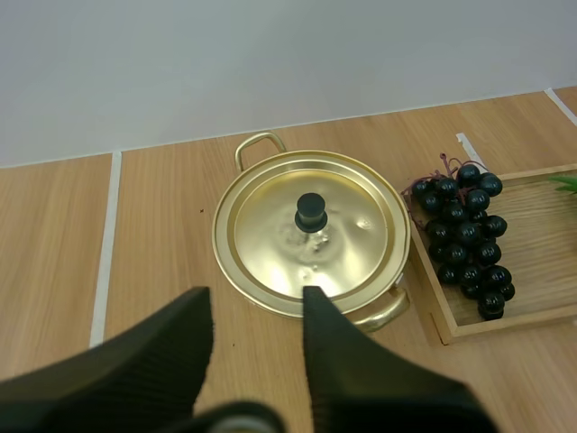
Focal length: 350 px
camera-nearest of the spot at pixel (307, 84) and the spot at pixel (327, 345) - the spot at pixel (327, 345)
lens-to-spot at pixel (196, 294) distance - 0.113 metres
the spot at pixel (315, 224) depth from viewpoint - 0.290 metres
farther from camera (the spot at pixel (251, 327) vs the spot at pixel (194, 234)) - the spot at pixel (194, 234)
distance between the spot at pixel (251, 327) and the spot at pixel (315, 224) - 0.121 metres
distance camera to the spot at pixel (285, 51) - 0.385 metres
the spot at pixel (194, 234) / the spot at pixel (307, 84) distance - 0.225 metres
